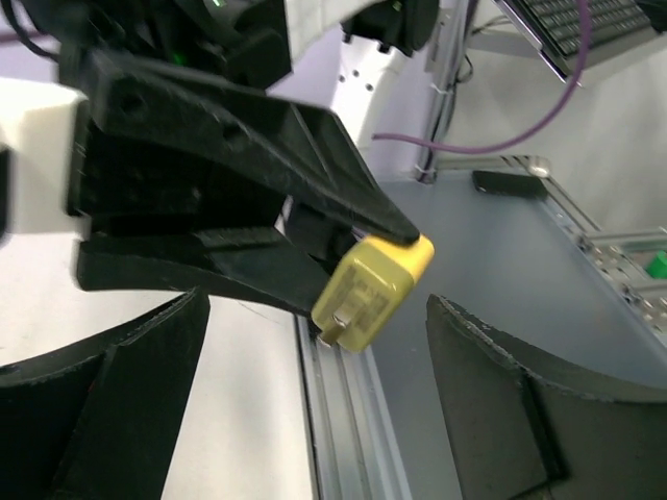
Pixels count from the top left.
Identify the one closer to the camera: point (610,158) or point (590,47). Point (590,47) is in front.
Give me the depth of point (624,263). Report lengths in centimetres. Around 69.3 centimetres.
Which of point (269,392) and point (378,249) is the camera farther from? Point (269,392), by depth.
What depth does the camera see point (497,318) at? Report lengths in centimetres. Its depth is about 59.3 centimetres.
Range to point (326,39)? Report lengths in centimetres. I'd say 65.5 centimetres.
